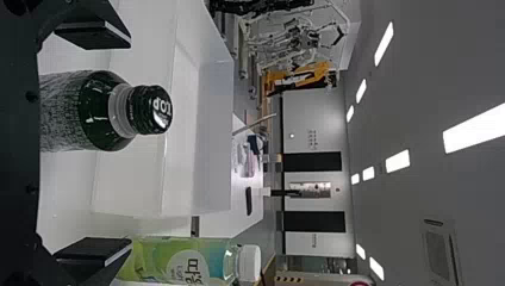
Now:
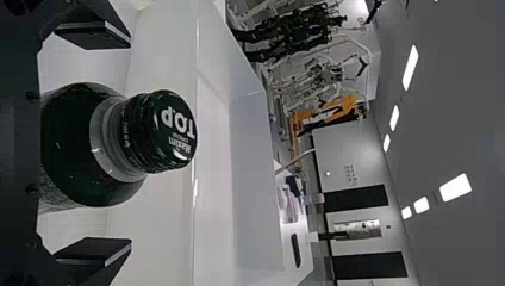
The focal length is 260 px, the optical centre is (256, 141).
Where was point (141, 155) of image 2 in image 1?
[139, 124]
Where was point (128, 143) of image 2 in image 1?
[132, 117]
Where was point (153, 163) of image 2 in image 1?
[145, 130]
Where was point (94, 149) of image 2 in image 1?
[110, 117]
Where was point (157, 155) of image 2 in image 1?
[149, 125]
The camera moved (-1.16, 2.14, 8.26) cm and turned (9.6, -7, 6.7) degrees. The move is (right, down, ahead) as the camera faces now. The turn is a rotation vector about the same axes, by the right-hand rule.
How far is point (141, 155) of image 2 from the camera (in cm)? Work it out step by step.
In image 1: (139, 124)
Lens distortion: small
Without the rotation = (139, 124) rotated by (-9.6, 7, -6.7) degrees = (176, 179)
Shift in x = 176 - 141 = 35 px
Pixels from centre = 176 - 256 = -80 px
Depth = (focal length * move right - pixels from centre * move ahead) / shift = (260 * (-1.16) - (-80) * 8.26) / 35 = (-301.6 - (-660.8)) / 35 = 359.2 / 35 = 10.3 cm
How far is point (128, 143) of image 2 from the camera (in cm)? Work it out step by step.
In image 1: (132, 117)
Lens distortion: small
Without the rotation = (132, 117) rotated by (-9.6, 7, -6.7) degrees = (169, 173)
Shift in x = 169 - 128 = 41 px
Pixels from centre = 169 - 256 = -87 px
Depth = (focal length * move right - pixels from centre * move ahead) / shift = (260 * (-1.16) - (-87) * 8.26) / 41 = (-301.6 - (-718.62)) / 41 = 417.02 / 41 = 10.2 cm
